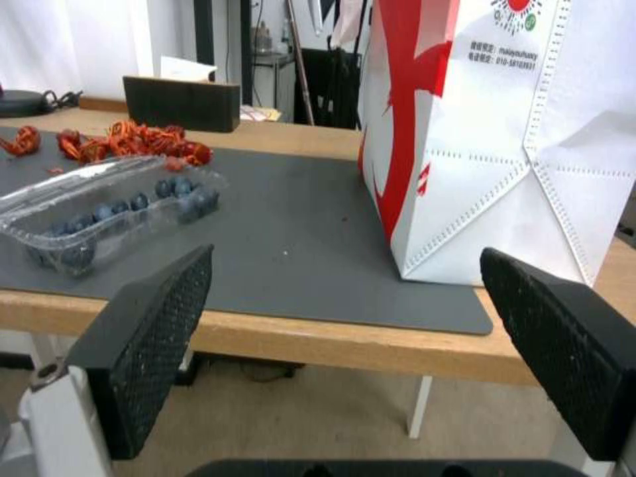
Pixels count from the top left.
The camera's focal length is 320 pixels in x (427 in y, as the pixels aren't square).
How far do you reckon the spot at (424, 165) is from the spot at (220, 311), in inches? 7.7 in
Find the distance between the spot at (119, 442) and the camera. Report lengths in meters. 0.071 m
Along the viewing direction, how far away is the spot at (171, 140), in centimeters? 52.8 cm
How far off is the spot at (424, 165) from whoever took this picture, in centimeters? 27.6 cm
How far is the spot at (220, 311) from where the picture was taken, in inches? 10.4 in
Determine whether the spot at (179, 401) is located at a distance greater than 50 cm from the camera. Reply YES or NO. YES
